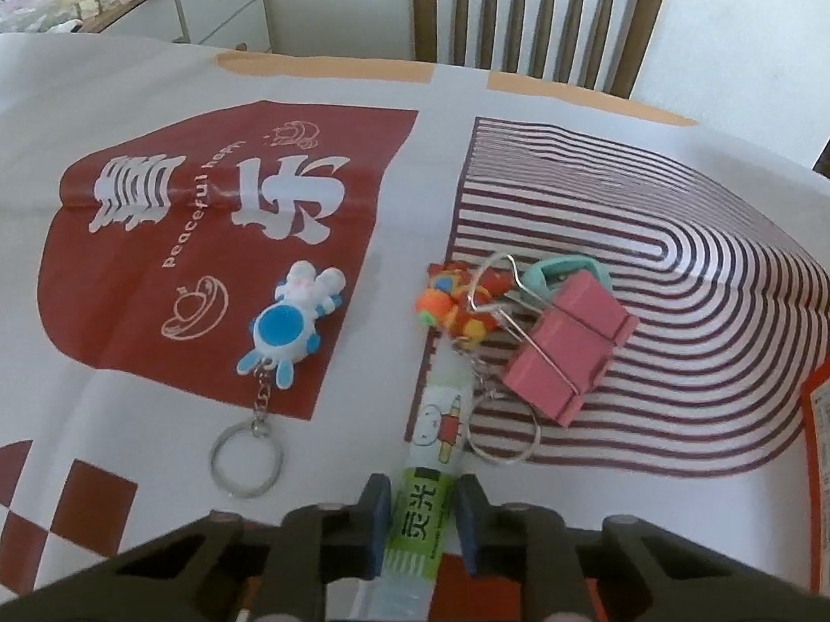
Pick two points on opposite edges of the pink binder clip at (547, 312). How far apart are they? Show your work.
Physical size ≈ 4.6 cm
Endpoints: (502, 381), (574, 273)
Size in pixels = sqrt((574 - 502)^2 + (381 - 273)^2) = 130 px
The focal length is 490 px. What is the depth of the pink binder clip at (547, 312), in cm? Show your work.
Depth = focal length * physical size / size in pixels = 490 * 4.6 / 130 = 17.3 cm
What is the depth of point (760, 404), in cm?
18.6
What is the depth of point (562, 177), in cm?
23.9
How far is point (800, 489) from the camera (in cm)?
16.9
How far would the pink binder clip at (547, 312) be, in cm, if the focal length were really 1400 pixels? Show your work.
Depth = focal length * physical size / size in pixels = 1400 * 4.6 / 130 = 49.5 cm
